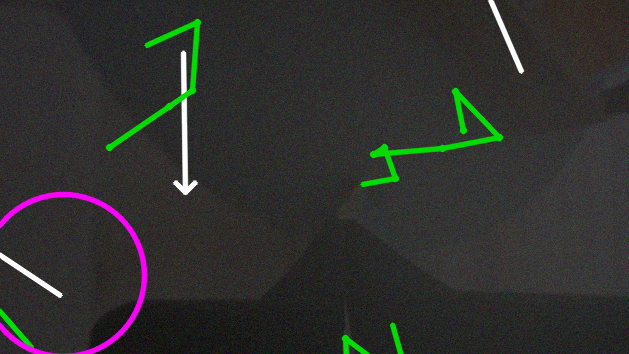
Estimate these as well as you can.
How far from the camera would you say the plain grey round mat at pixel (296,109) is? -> about 170 millimetres
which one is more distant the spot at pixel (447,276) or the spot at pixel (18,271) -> the spot at pixel (447,276)
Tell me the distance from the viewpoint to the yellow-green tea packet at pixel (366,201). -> about 167 millimetres
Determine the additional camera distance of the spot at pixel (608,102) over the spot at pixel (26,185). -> about 34 millimetres
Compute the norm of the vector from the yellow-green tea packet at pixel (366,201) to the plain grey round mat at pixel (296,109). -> about 61 millimetres
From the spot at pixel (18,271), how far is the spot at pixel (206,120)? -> about 100 millimetres
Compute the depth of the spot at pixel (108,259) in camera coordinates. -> about 142 millimetres
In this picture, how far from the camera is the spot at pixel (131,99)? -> about 146 millimetres
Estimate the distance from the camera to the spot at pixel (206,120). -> about 156 millimetres
